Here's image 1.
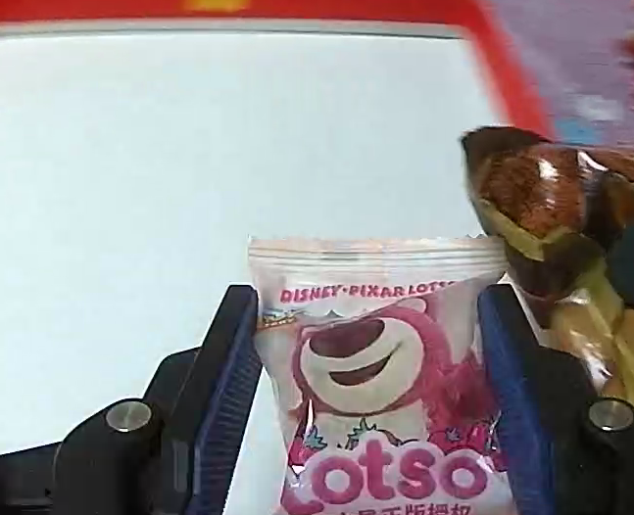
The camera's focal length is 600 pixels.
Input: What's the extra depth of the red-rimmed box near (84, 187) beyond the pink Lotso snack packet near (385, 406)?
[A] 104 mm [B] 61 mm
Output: A
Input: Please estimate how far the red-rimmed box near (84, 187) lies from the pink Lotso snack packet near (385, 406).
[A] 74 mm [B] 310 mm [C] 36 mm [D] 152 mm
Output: D
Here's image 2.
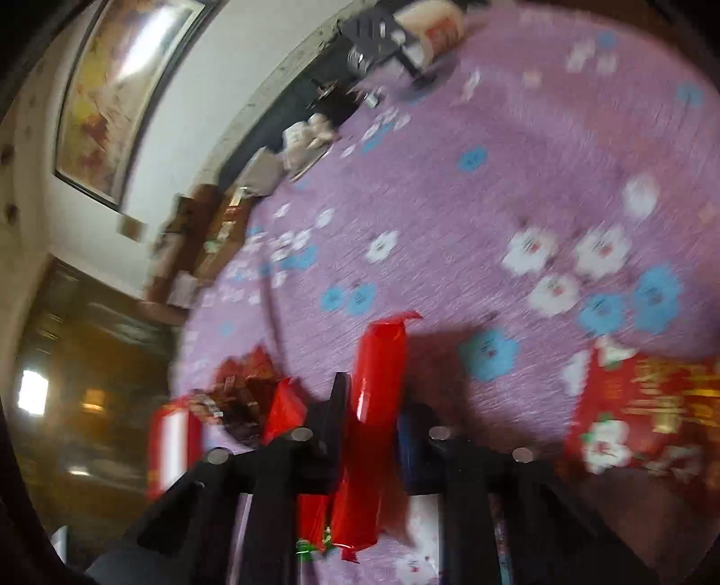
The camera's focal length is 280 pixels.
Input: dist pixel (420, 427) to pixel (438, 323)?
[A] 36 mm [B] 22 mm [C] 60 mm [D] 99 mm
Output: C
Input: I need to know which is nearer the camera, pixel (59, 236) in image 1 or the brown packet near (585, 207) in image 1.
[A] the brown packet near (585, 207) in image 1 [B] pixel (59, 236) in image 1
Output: A
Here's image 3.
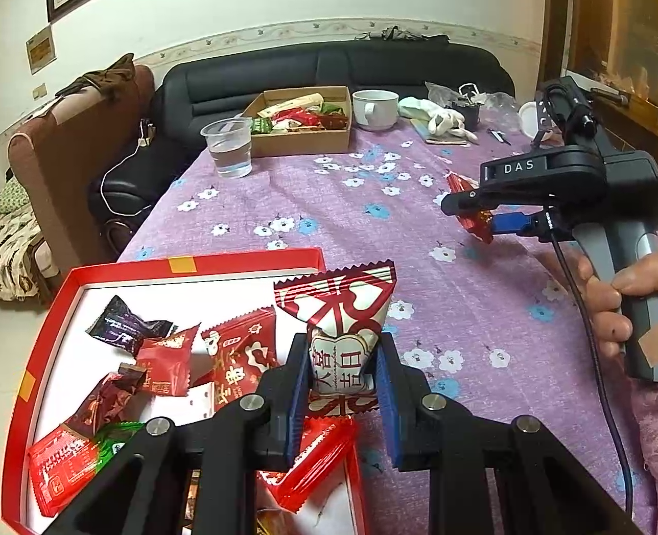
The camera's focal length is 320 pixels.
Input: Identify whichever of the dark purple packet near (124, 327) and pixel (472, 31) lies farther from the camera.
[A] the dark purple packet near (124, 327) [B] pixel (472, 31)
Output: B
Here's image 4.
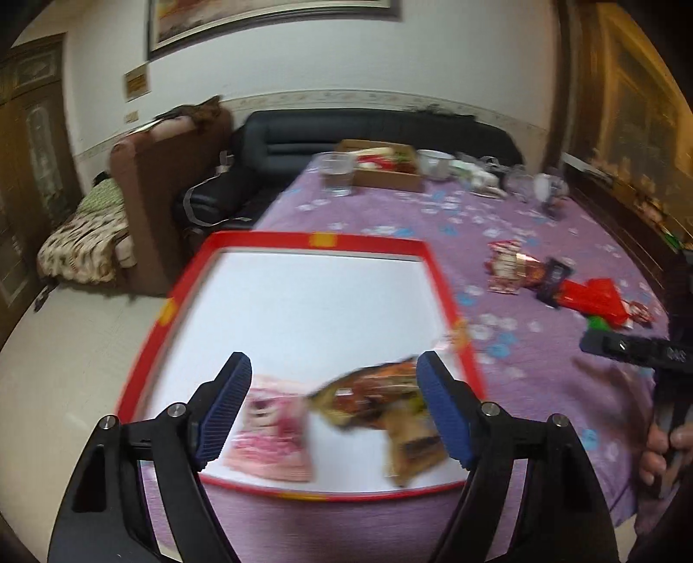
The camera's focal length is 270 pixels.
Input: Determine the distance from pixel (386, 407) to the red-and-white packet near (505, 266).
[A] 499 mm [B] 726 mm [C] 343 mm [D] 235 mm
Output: D
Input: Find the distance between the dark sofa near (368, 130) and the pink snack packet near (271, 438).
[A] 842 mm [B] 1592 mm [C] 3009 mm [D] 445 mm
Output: B
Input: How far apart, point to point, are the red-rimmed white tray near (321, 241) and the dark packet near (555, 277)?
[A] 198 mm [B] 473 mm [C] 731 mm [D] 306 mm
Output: D
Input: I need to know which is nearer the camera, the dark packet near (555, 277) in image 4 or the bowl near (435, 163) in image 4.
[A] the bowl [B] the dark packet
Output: B
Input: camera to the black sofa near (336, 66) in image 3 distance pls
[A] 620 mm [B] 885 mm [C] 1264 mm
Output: C
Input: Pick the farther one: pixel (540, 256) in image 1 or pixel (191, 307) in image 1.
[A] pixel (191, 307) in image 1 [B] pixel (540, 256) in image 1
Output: A
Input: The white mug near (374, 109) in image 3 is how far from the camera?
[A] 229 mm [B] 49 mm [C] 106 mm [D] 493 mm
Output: D
